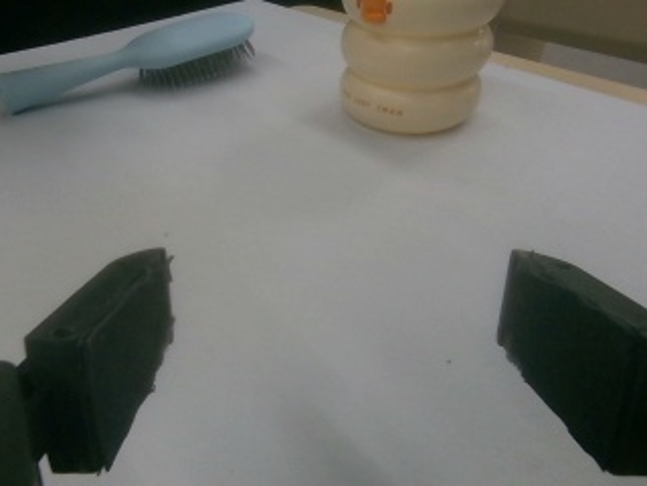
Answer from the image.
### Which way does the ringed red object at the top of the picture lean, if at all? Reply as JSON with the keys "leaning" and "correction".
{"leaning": "none, it stands upright", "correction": "The ringed object is cream-coloured, not red."}

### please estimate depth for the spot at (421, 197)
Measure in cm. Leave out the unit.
26.3

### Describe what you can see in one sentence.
Two dark gripper fingers reach over a white surface, with a light blue hairbrush lying at the far left and a cream-coloured object with rounded, stacked rings standing toward the back.

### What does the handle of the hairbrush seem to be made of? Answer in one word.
Plastic

